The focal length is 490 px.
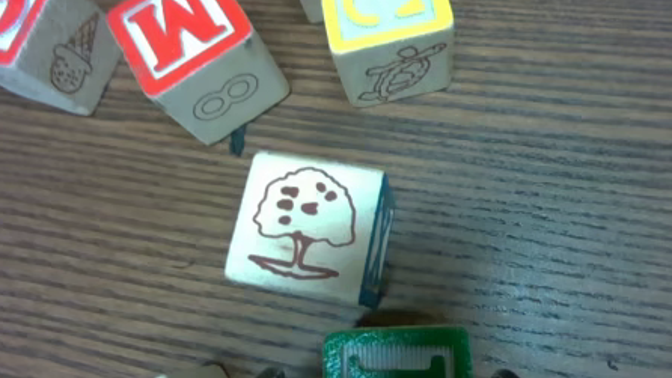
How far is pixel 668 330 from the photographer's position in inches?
4.40

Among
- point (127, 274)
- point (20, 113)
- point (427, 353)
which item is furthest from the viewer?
point (20, 113)

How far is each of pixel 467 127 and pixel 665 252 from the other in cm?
6.1

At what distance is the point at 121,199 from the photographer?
0.151 metres

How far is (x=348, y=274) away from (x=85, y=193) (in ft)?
0.312

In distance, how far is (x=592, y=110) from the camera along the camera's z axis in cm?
13.1

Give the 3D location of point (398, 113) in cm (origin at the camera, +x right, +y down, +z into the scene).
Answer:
(1.8, -2.2, 14.1)

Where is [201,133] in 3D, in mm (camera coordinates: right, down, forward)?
(-37, -15, 141)

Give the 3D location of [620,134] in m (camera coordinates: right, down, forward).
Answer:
(0.078, -0.015, 0.127)

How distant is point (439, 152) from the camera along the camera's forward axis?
0.136 m

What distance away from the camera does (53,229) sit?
0.153 metres

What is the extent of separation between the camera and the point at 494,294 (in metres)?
0.123

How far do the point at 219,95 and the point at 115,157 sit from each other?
4.6 cm

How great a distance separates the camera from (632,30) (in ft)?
0.442

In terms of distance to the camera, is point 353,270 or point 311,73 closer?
point 353,270

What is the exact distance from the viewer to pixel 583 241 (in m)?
0.122

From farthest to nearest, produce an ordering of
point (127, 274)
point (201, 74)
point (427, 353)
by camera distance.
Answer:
point (127, 274)
point (201, 74)
point (427, 353)

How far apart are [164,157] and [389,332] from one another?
0.305 feet

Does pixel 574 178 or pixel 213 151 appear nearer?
pixel 574 178

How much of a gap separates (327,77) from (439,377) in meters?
0.094

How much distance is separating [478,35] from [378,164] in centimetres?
4.9

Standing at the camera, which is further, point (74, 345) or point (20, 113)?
point (20, 113)

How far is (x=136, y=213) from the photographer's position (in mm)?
149
